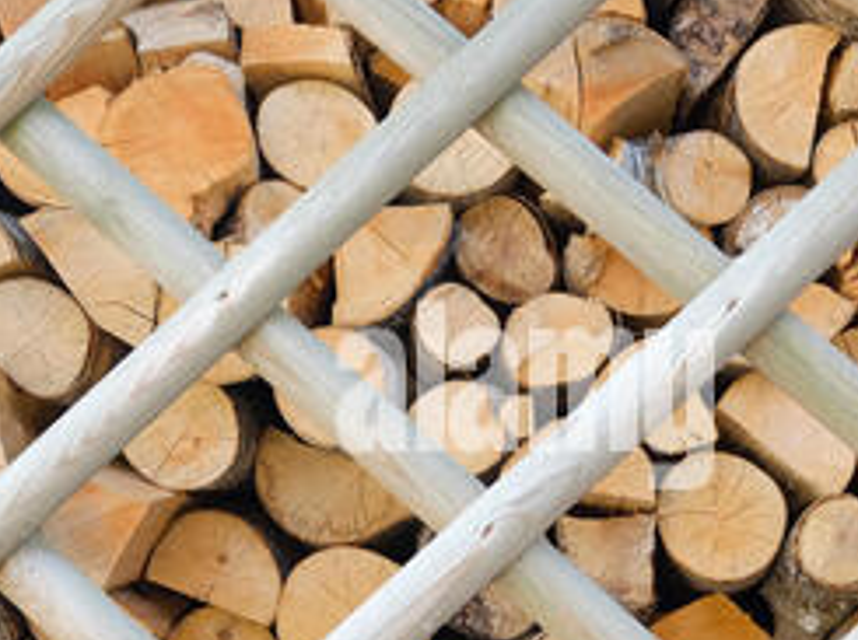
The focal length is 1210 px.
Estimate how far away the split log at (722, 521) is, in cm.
90.3
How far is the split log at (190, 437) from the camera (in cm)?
90.9
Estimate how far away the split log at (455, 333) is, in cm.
92.2
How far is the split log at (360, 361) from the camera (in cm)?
90.9
